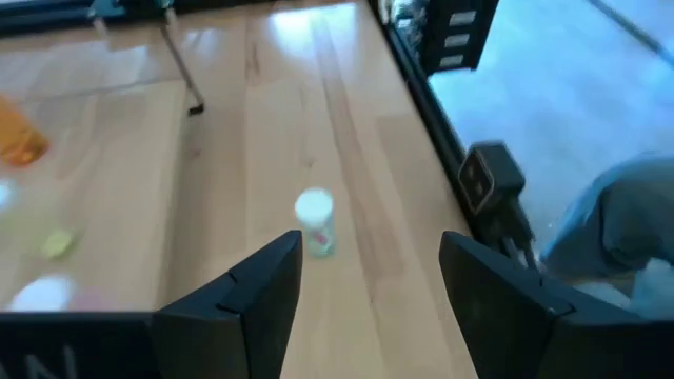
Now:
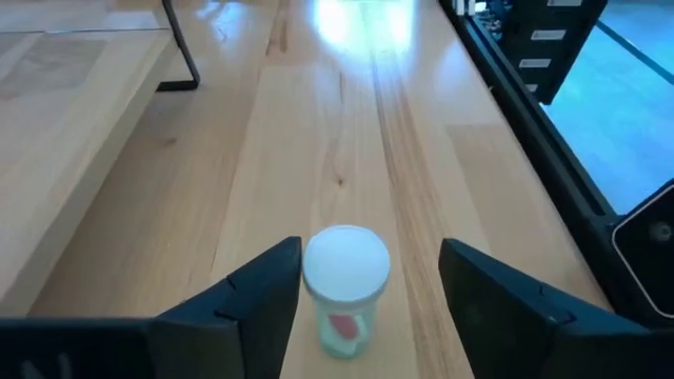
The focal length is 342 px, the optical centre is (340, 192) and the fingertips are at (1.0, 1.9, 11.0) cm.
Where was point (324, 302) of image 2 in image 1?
[307, 225]
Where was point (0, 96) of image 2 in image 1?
[93, 150]
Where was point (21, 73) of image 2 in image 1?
[99, 128]
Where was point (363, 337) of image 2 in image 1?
[330, 243]
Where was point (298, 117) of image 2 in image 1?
[276, 125]
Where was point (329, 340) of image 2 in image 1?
[313, 247]
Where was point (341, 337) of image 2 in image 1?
[319, 244]
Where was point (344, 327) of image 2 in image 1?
[320, 239]
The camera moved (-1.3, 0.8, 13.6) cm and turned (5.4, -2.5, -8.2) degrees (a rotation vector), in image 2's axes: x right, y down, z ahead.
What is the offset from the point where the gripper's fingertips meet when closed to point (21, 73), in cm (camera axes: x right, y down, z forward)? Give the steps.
Same point in image 1: (99, 128)
Lens distortion: small
Corrected for the turn = (99, 128) rotated by (-5.4, 2.5, 8.2) degrees = (133, 131)
Disparity in x = 133 - 21 = 112 px
Pixels from centre = 133 - 340 = -207 px
Depth = (focal length * move right - pixels from centre * move ahead) / disparity = (342 * (-1.3) - (-207) * 13.6) / 112 = (-444.6 - (-2815.2)) / 112 = 2370.6 / 112 = 21.2 cm
Right of the camera ≈ -20.0 cm
Down from the camera ≈ -7.5 cm
Offset = (right, down, depth) - fingertips = (-20.0, -7.5, 21.2) - (1.0, 1.9, 11.0) = (-21.0, -9.4, 10.2) cm
Would closing now pinch that exact spot? no
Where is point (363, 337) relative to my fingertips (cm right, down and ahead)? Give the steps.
Same point in image 1: (330, 243)
Lens distortion: small
Corrected for the turn = (330, 243) rotated by (-5.4, 2.5, 8.2) degrees = (335, 275)
Disparity in y = 275 - 337 = -62 px
Pixels from centre = 275 - 192 = 83 px
Depth = (focal length * move down - pixels from centre * move ahead) / disparity = (342 * 0.8 - 83 * 13.6) / (-62) = (273.6 - 1128.8) / (-62) = -855.2 / (-62) = 13.8 cm
Right of the camera = (x - centre x) * depth / focal length = (363 - 340) * 13.8 / 342 = 0.9 cm
Down from the camera = (y - centre y) * depth / focal length = (337 - 192) * 13.8 / 342 = 5.9 cm
Offset = (right, down, depth) - fingertips = (0.9, 5.9, 13.8) - (1.0, 1.9, 11.0) = (-0.1, 4.0, 2.8) cm
Would closing now pinch that exact spot? no
